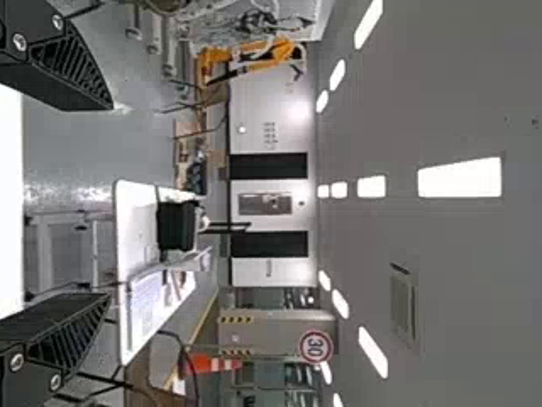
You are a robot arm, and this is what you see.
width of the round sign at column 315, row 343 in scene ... 0.45 meters
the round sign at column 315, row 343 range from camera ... 5.05 meters
